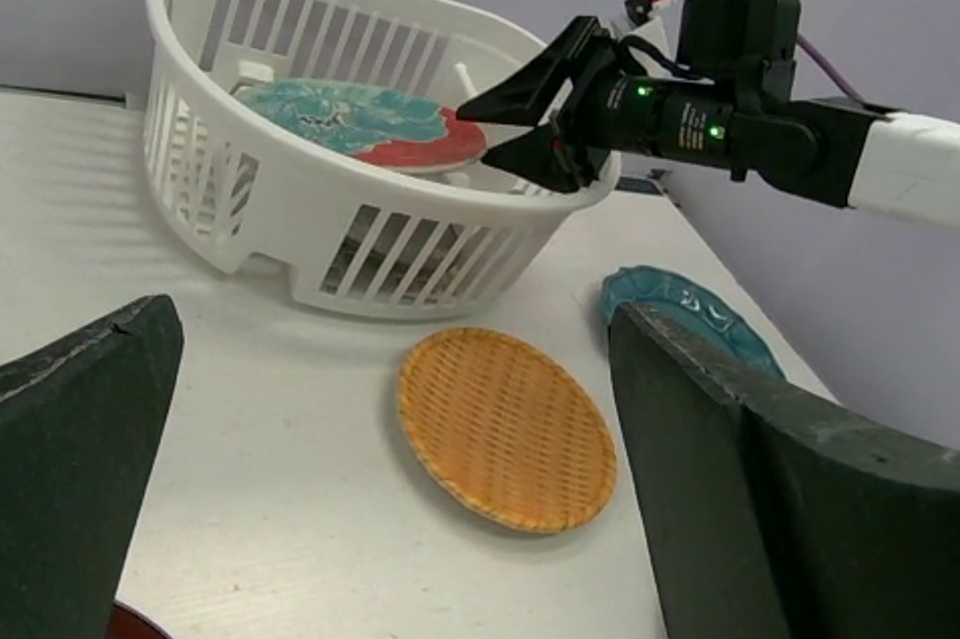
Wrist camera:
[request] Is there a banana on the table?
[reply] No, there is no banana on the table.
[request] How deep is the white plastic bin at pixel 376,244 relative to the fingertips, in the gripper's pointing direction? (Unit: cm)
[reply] 27.0 cm along the approach axis.
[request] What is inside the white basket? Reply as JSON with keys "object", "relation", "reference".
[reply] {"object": "teal and red oval item", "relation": "in", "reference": "white basket"}
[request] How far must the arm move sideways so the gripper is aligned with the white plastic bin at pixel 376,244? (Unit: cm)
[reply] 2.6 cm to the left.
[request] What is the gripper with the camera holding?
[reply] Nothing; its jaws are open.
